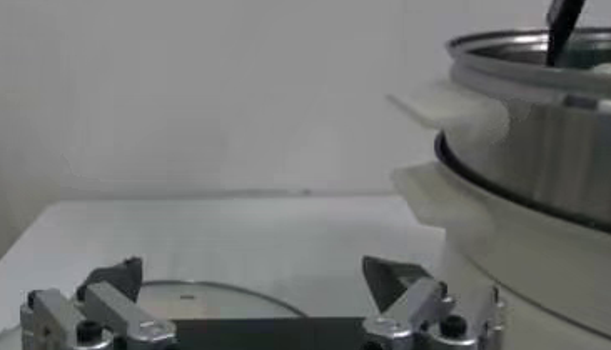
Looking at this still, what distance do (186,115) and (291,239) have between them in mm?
205

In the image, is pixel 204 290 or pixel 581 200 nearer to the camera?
pixel 581 200

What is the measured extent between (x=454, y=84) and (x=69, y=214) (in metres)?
0.487

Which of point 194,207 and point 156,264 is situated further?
point 194,207

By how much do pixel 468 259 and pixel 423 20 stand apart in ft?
1.270

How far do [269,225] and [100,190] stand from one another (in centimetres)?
23.4

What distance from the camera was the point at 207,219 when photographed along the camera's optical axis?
63.4 cm

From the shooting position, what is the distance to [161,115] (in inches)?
26.05

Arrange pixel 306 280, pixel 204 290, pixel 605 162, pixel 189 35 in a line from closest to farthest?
pixel 605 162 < pixel 204 290 < pixel 306 280 < pixel 189 35

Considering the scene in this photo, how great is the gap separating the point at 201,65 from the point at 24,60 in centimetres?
21.8

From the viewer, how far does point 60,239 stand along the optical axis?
578 millimetres

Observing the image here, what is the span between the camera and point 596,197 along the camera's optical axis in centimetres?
26.8

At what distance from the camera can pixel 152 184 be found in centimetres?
69.0

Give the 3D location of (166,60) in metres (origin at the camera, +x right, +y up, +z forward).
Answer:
(-0.169, 0.138, 0.640)

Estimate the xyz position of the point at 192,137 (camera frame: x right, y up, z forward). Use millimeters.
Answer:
(-142, 47, 675)

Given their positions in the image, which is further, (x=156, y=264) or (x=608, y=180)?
(x=156, y=264)

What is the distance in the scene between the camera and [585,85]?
0.870 ft

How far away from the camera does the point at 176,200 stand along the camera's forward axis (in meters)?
0.683

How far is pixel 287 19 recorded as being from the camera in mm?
639

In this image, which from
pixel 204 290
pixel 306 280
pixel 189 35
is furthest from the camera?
pixel 189 35

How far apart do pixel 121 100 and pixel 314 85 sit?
0.239 meters

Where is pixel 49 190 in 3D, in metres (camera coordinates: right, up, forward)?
(-0.334, -0.022, 0.678)

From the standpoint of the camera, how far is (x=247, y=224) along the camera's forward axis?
628 mm
